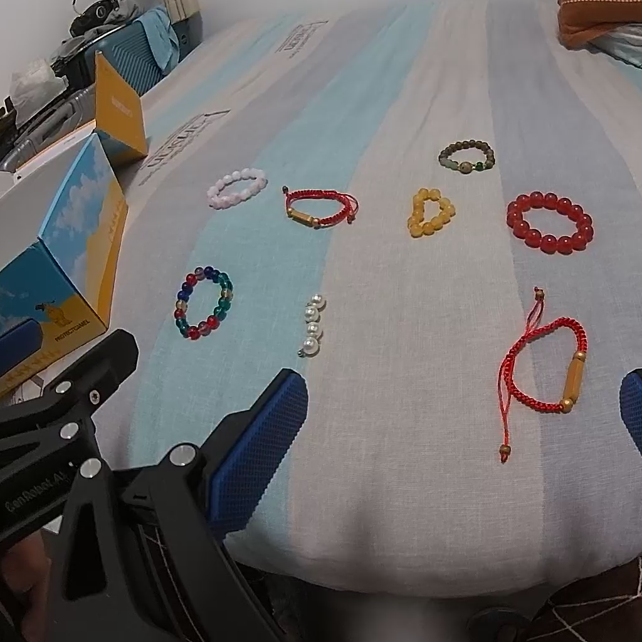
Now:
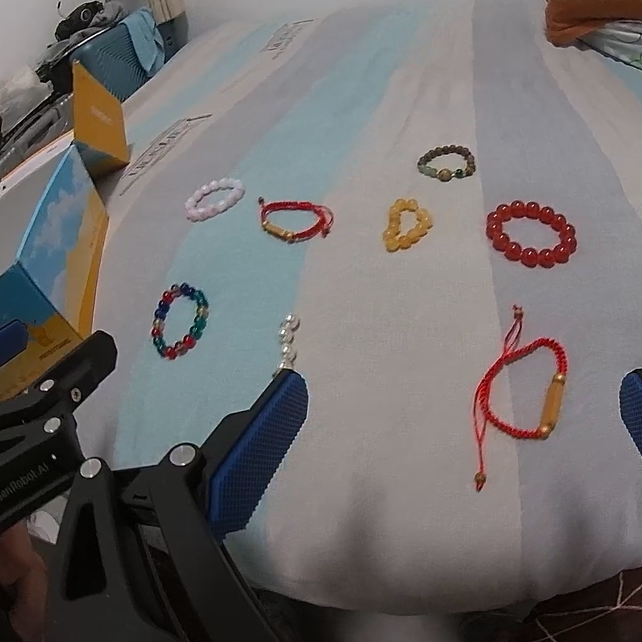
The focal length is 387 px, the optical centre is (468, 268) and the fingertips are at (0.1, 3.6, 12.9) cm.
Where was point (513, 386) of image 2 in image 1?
[535, 363]
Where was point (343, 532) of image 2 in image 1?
[363, 513]
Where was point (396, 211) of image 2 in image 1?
[420, 200]
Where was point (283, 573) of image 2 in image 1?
[302, 553]
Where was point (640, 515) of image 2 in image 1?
out of view
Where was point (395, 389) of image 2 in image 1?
[421, 365]
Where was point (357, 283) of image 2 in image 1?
[382, 265]
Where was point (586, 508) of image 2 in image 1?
[606, 484]
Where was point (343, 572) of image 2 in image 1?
[361, 554]
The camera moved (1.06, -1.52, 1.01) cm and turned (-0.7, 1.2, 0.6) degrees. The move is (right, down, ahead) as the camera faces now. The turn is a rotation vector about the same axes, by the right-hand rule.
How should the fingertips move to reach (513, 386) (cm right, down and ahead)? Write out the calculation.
Same point in image 1: (535, 363)
Lens distortion: small
Corrected for the turn = (535, 363) rotated by (0.7, -1.2, -0.6) degrees = (527, 357)
Shift in y = 357 - 386 = -29 px
Pixels from centre = 357 - 268 = 89 px
Depth = (focal length × move down - pixels from centre × move ahead) / shift = (387 × (-1.52) - 89 × 1.01) / (-29) = (-588.24 - 89.89) / (-29) = -678.13 / (-29) = 23.4 cm
Right of the camera ≈ 2.8 cm
Down from the camera ≈ 7.4 cm
From the fingertips = (right, down, depth) - fingertips = (2.8, 7.4, 23.4) - (0.1, 3.6, 12.9) = (2.7, 3.8, 10.5) cm
Between the fingers? no
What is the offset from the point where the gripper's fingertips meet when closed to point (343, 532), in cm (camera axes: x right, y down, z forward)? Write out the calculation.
Same point in image 1: (363, 513)
Lens distortion: too large to triangulate
Depth by eye ≈ 16.5 cm
Right of the camera ≈ -6.7 cm
Down from the camera ≈ 14.3 cm
From the fingertips = (right, down, depth) - fingertips = (-6.7, 14.3, 16.5) - (0.1, 3.6, 12.9) = (-6.8, 10.7, 3.6) cm
Between the fingers? no
